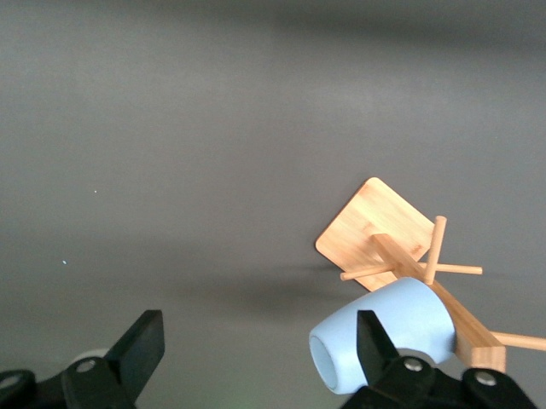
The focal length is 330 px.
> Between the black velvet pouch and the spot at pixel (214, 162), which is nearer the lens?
I can't answer that: there isn't a black velvet pouch in the photo.
